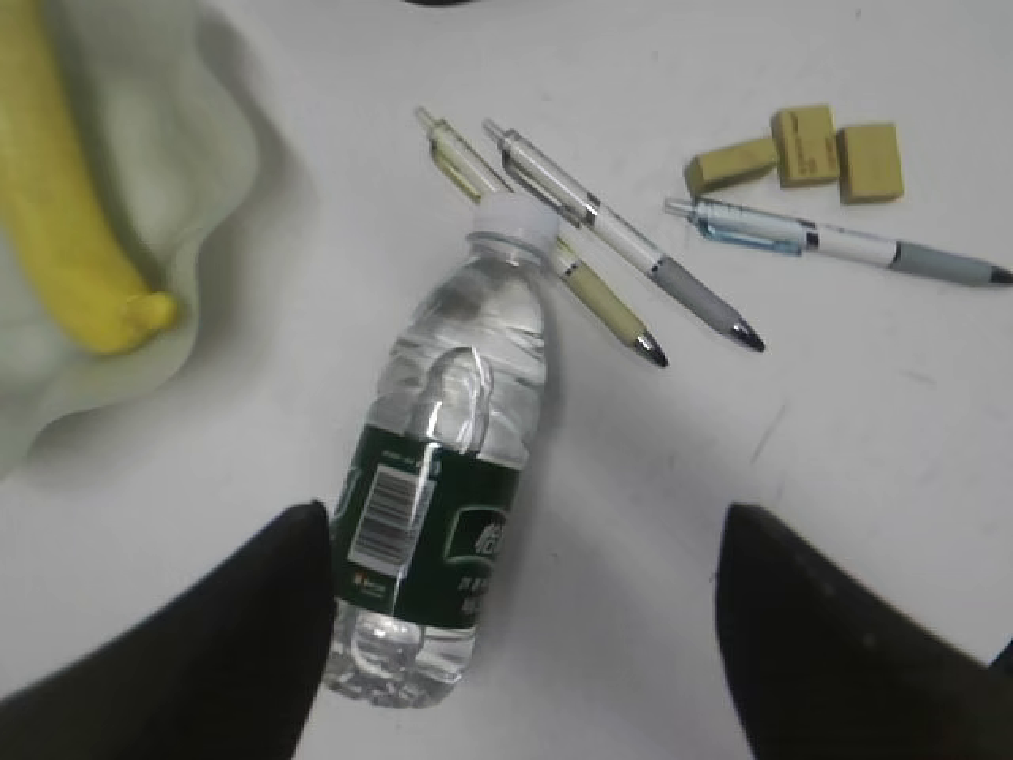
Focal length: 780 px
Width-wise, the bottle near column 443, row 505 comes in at 2 in.
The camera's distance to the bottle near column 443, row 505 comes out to 10 in.
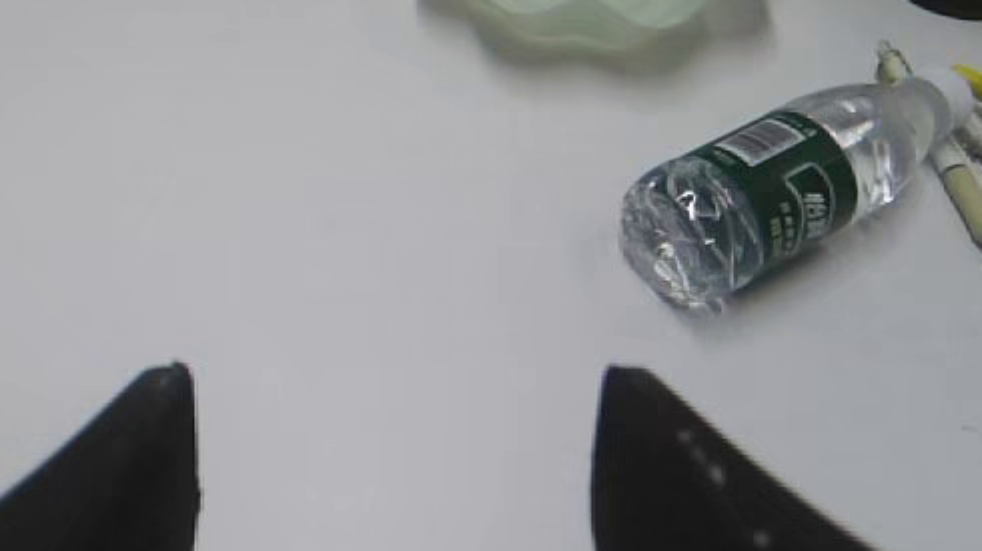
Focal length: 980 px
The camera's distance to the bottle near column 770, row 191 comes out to 16 in.
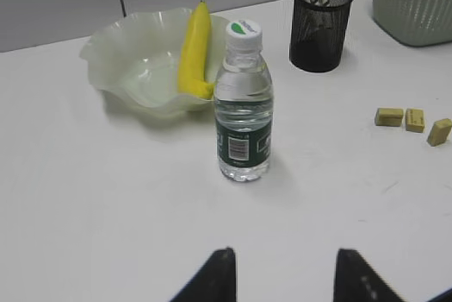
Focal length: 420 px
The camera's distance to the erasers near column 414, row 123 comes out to 21 in.
